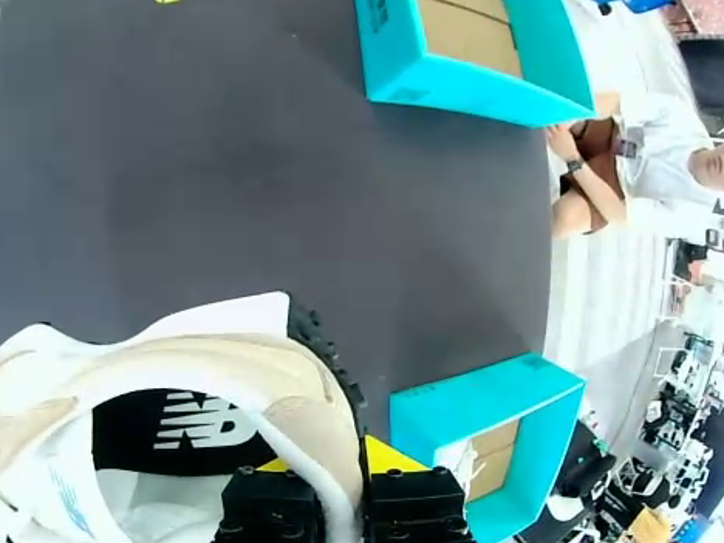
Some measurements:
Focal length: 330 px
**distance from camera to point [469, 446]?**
Depth: 17.4 in.

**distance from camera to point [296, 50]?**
Depth: 13.5 in.

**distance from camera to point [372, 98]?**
Depth: 14.8 in.

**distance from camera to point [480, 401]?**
Depth: 16.1 in.

